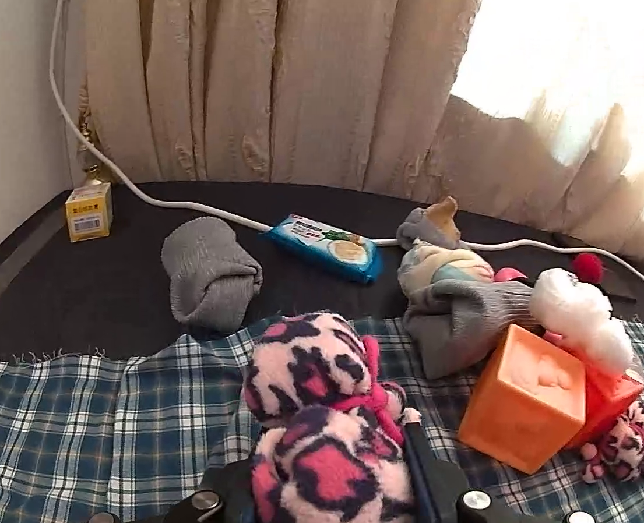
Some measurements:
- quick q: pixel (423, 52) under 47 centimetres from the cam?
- yes
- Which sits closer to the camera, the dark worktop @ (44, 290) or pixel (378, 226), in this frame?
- the dark worktop @ (44, 290)
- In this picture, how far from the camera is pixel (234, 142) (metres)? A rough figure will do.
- approx. 0.43 metres
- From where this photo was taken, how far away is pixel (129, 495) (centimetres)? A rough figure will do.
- approx. 12 centimetres
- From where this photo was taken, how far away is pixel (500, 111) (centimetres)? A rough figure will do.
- approx. 41 centimetres
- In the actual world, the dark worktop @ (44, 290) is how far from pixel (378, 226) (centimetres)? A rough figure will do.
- approx. 34 centimetres
